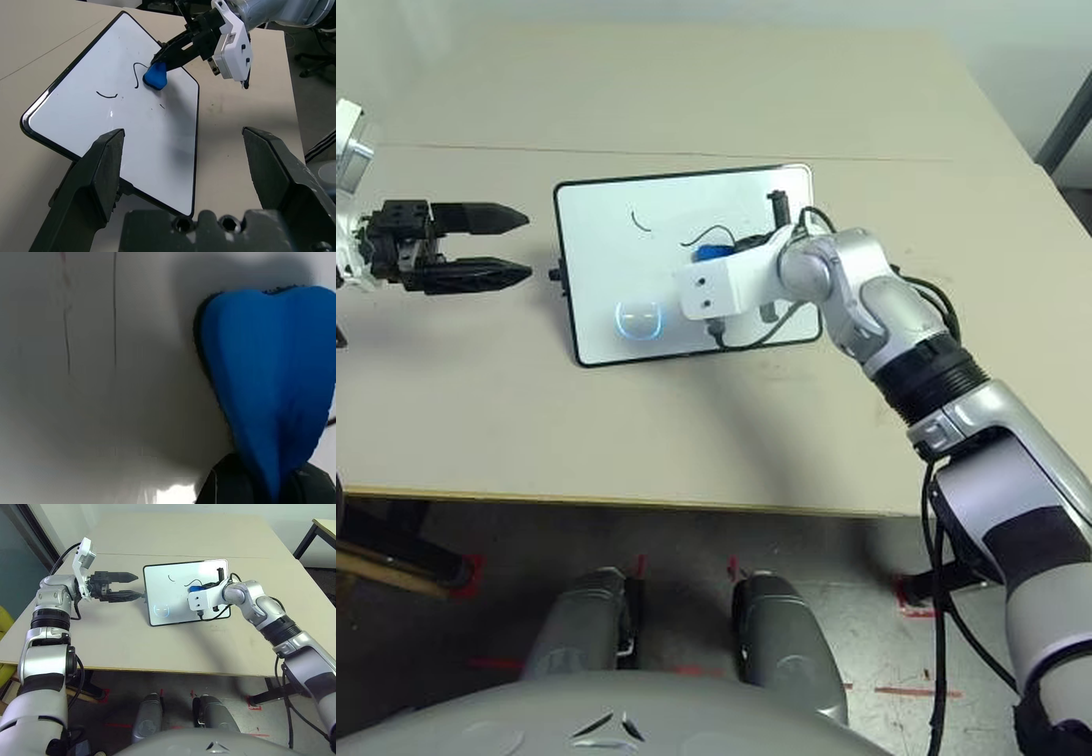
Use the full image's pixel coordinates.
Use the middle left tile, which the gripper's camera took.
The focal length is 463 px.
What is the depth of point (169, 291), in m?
0.11
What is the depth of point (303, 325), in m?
0.11
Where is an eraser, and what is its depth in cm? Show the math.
Pixel: (275, 371)
Opposite edges: (271, 293), (282, 480)
Size in pixels = sqrt((282 - 271)^2 + (480 - 293)^2) = 187 px
True size: about 4.3 cm
Distance = focal length * true size / size in pixels = 463 * 4.3 / 187 = 10.6 cm
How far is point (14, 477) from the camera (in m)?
0.11
